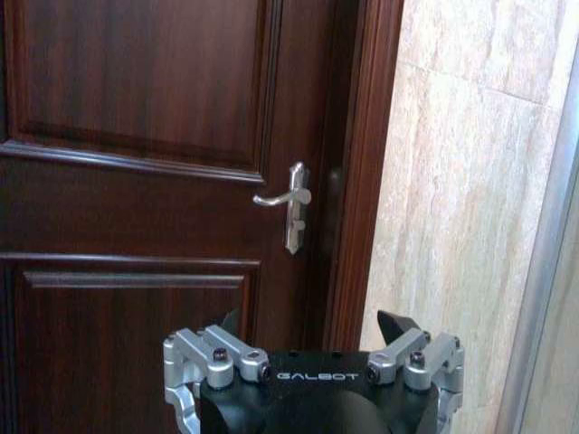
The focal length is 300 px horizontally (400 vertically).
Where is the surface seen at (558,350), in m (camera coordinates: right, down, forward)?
(0.598, 0.222, 0.676)

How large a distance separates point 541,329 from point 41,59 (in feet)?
3.477

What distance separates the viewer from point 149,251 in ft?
1.727

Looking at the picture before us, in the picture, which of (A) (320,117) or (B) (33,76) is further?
(A) (320,117)

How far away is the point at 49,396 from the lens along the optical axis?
506mm

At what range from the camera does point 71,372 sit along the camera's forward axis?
1.681 ft

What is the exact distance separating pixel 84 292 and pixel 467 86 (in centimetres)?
76.6

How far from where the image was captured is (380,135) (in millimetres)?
524

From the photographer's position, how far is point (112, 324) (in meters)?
0.523

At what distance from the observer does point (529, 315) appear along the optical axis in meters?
0.708

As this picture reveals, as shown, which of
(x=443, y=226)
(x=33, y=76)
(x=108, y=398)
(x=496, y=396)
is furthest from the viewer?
(x=496, y=396)

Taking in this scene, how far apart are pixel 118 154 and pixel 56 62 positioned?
127 mm

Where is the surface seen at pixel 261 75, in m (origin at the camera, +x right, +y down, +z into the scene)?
(-0.062, -0.202, 0.551)

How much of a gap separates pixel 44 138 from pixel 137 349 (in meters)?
0.304

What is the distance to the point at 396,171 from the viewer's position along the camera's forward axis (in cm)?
56.4

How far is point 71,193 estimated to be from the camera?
47.6 centimetres

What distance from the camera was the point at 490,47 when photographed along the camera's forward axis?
0.594m

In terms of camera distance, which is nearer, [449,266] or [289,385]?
[289,385]

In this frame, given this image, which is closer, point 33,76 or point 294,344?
point 33,76

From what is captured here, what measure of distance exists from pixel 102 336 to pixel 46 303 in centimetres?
9.4

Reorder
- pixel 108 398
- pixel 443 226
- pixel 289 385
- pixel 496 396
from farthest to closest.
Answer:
pixel 496 396
pixel 443 226
pixel 108 398
pixel 289 385

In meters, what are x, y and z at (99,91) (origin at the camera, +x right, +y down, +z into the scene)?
(-0.315, -0.154, 0.471)

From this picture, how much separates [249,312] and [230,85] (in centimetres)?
33.2
